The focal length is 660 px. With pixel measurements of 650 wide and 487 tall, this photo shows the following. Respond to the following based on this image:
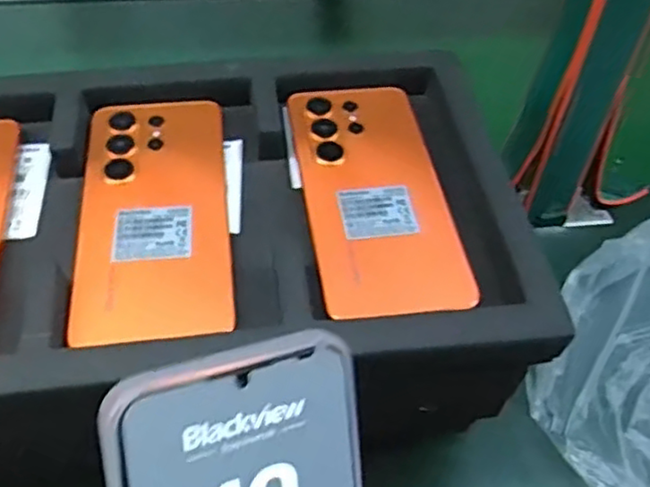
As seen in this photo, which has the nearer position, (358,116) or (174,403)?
(174,403)

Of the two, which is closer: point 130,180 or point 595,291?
point 130,180

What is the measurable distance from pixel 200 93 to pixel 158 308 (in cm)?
15.6

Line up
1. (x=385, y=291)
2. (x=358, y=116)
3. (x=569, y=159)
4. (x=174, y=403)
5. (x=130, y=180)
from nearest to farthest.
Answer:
(x=174, y=403) → (x=385, y=291) → (x=130, y=180) → (x=358, y=116) → (x=569, y=159)

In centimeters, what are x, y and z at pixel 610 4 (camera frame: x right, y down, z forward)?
(17.6, -14.8, 41.1)

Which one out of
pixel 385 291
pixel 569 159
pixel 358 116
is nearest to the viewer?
pixel 385 291

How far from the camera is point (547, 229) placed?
1.800 ft

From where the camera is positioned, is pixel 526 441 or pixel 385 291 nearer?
pixel 385 291

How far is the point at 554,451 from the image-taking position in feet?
1.403

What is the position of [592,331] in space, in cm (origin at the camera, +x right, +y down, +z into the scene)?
(19.5, 6.4, 48.5)

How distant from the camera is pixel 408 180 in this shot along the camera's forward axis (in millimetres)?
375

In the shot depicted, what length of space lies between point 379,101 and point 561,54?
0.137m

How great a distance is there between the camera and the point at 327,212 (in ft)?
1.193

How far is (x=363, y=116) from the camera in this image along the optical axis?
0.409 metres

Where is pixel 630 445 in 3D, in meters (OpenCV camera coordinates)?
(0.199, 0.132, 0.433)

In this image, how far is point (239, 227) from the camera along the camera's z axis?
0.365 metres

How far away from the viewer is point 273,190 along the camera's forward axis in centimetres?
38.5

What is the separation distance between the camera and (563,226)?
1.830ft

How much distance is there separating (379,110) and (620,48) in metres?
0.169

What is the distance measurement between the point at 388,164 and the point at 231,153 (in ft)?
0.310

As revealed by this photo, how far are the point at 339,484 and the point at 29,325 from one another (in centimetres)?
16.1

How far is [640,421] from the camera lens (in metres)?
0.450

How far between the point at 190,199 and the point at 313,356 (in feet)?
0.581
